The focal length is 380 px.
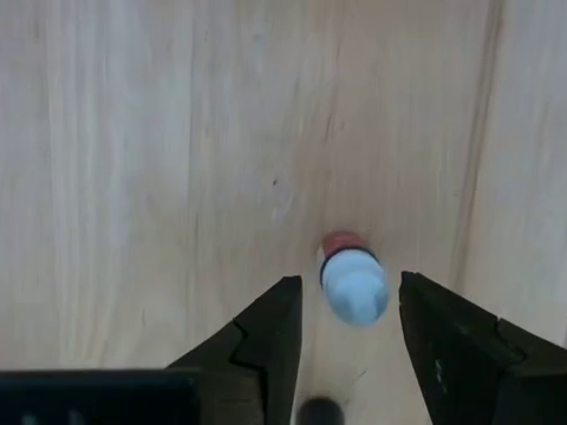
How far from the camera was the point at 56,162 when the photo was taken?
5.26 inches

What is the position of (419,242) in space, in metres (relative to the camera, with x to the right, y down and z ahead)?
(0.048, 0.011, 0.131)

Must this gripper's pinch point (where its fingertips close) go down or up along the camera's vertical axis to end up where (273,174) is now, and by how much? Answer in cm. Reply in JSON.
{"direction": "up", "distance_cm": 3.3}

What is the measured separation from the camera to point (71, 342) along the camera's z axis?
0.14m

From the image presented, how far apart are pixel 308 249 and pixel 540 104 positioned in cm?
9.2

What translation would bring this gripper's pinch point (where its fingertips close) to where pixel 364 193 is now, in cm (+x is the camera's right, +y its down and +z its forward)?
(0.9, -2.7, 2.1)

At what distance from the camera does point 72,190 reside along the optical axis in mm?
135

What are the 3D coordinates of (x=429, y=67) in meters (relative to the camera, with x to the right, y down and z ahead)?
(0.047, -0.047, 0.121)

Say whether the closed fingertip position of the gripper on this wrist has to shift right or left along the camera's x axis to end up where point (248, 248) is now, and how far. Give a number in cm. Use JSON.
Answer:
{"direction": "left", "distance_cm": 3.0}

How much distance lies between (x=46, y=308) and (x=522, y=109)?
0.589 feet

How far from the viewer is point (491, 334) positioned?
65mm

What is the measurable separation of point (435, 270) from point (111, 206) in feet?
0.38

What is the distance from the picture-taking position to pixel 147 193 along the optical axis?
0.437 feet

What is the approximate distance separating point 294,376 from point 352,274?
0.03 metres

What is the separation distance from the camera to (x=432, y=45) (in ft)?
0.39

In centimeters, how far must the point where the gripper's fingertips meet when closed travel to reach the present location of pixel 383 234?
3.1

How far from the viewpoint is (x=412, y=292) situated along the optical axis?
0.299 feet

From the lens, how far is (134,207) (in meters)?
0.13

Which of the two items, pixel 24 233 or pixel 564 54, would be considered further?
pixel 24 233

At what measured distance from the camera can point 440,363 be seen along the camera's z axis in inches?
3.02

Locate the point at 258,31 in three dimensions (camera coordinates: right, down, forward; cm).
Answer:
(-0.8, -5.8, 12.3)

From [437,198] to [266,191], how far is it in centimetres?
5.9
